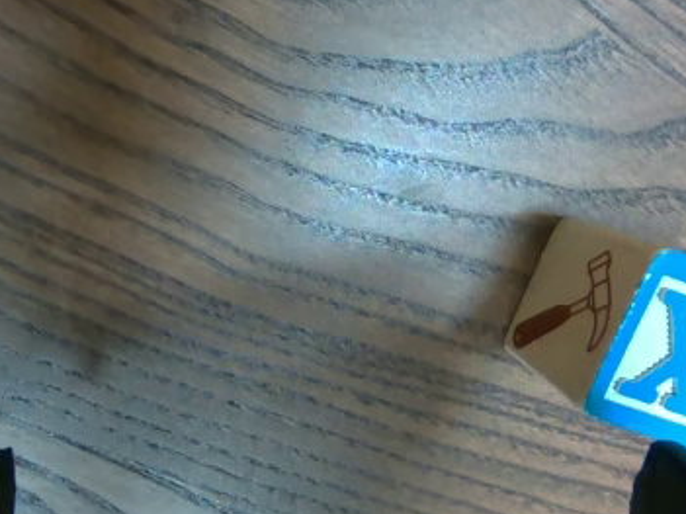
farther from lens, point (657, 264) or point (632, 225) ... point (632, 225)
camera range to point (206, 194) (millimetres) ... 120
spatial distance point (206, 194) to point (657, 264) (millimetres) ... 79
